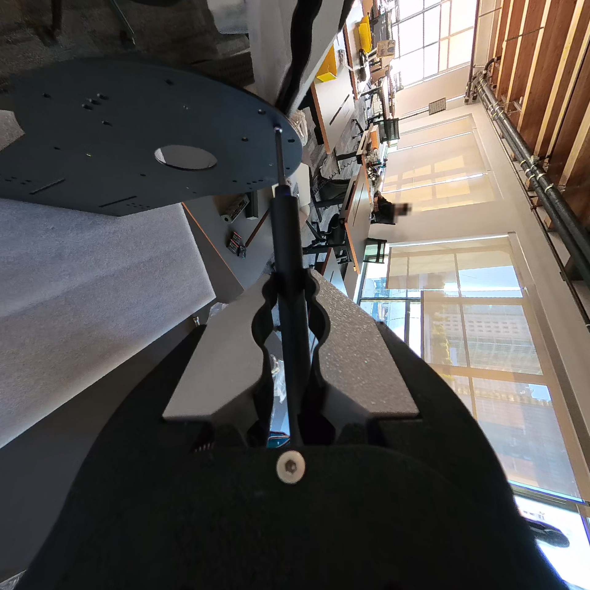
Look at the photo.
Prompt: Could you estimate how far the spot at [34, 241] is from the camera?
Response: 24.9 centimetres.

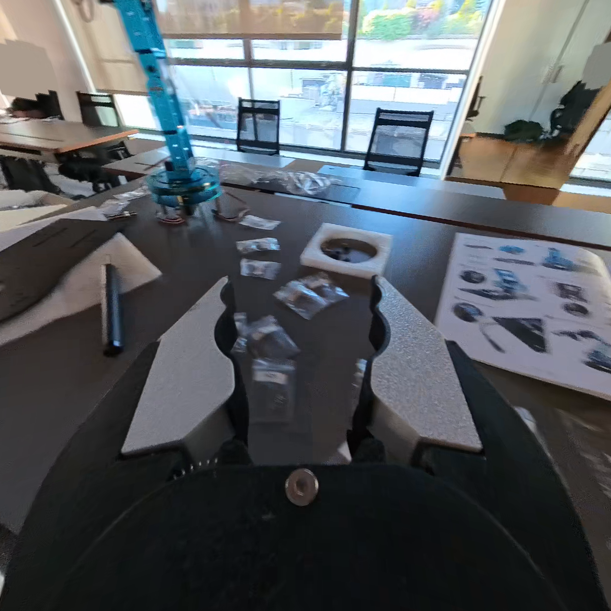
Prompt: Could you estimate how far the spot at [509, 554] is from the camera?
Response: 4.3 centimetres.

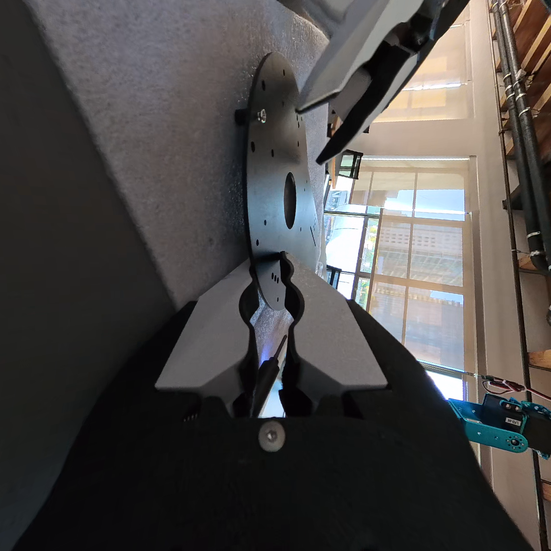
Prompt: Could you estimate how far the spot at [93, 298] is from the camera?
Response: 6.3 centimetres.

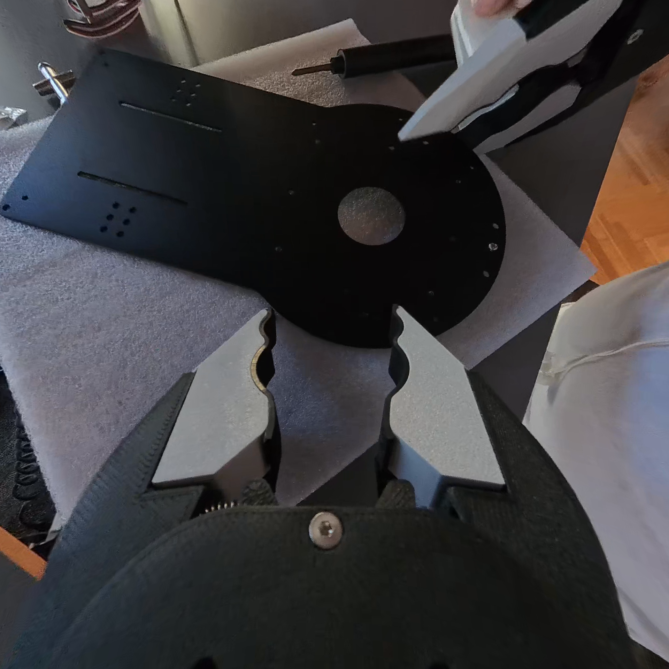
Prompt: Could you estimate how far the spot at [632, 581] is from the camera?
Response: 17.0 centimetres.

